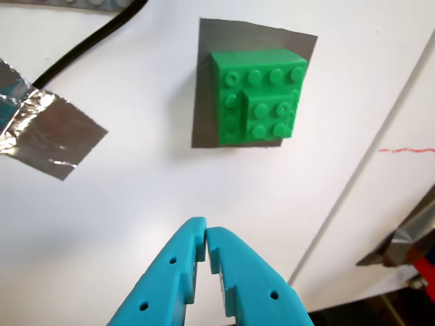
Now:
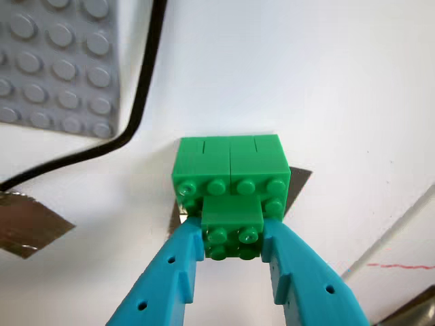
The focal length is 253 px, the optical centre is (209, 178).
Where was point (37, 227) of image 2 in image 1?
[72, 136]
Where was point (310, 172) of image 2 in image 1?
[315, 38]
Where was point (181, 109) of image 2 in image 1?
out of view
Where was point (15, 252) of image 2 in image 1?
[54, 173]
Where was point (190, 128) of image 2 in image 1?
out of view
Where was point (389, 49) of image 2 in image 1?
out of view
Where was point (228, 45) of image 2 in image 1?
out of view
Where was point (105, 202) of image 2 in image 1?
[131, 99]
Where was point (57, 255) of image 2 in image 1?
[93, 172]
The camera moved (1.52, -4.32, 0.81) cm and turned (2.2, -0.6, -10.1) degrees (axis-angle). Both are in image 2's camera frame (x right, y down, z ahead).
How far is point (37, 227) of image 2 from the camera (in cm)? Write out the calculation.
In image 1: (72, 136)
Lens distortion: small
With the camera's turn undone = (72, 136) rotated by (-2.2, 0.6, 10.1) degrees = (85, 123)
Shift in y = 123 − 227 = -104 px
Pixels from centre = 123 − 178 = -55 px
Depth = (focal length × move down − pixels from centre × move ahead) / shift = (253 × (-4.32) − (-55) × 0.81) / (-104) = (-1092.96 − (-44.55)) / (-104) = -1048.41 / (-104) = 10.1 cm
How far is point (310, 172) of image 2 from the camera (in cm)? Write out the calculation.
In image 1: (315, 38)
Lens distortion: small
With the camera's turn undone = (315, 38) rotated by (-2.2, 0.6, 10.1) degrees = (338, 70)
Shift in y = 70 − 172 = -102 px
Pixels from centre = 70 − 178 = -108 px
Depth = (focal length × move down − pixels from centre × move ahead) / shift = (253 × (-4.32) − (-108) × 0.81) / (-102) = (-1092.96 − (-87.48)) / (-102) = -1005.48 / (-102) = 9.9 cm
